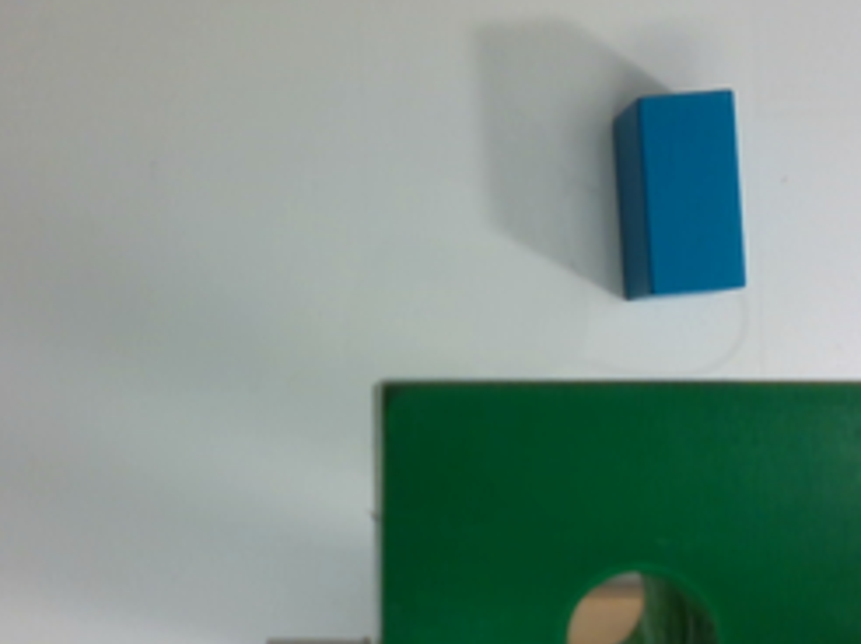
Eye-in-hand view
Query: I'm curious how wide the blue brick located at column 673, row 138 is. Give it in meters. Answer in a sentence.
Result: Width-wise, the blue brick located at column 673, row 138 comes in at 0.035 meters.
Query: Roughly how long would you say the blue brick located at column 673, row 138 is (meters)? Answer in a sentence.
Result: From one end to the other, the blue brick located at column 673, row 138 is roughly 0.059 meters.
Query: What's the depth to the blue brick located at column 673, row 138 (meters)? Answer in a sentence.
Result: Relative to the camera, the blue brick located at column 673, row 138 sits at a depth of 0.326 meters.
